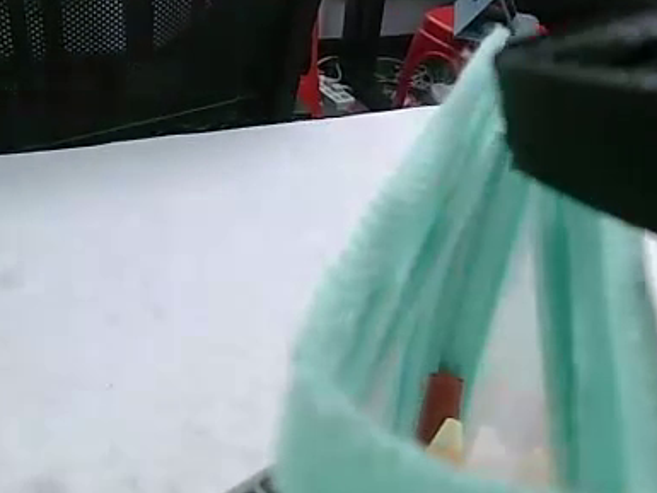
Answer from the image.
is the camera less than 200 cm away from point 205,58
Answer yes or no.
yes

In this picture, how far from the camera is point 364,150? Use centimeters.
Around 53.5 cm.

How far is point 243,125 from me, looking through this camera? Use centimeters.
I'd say 73.4 cm.

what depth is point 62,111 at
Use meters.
Depth: 0.636 m.

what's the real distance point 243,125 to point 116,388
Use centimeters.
About 43.3 cm apart.

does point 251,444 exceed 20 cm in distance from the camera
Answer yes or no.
yes

